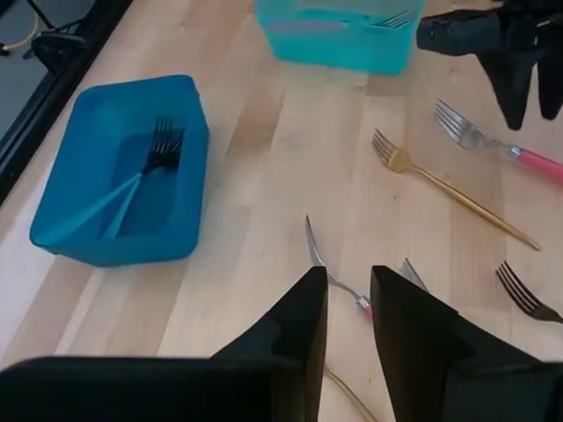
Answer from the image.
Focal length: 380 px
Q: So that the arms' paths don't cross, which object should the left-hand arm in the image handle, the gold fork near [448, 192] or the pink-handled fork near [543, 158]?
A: The gold fork.
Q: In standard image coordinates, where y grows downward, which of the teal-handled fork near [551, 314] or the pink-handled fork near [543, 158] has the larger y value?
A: The teal-handled fork.
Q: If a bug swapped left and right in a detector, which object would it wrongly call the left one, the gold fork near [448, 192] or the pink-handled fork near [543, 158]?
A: The pink-handled fork.
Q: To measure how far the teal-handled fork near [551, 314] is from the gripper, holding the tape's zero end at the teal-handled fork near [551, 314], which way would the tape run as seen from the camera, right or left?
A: Left.
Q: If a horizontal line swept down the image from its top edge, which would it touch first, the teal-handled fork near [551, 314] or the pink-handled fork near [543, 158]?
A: The pink-handled fork.
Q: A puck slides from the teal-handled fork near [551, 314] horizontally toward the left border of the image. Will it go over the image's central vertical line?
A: Yes.
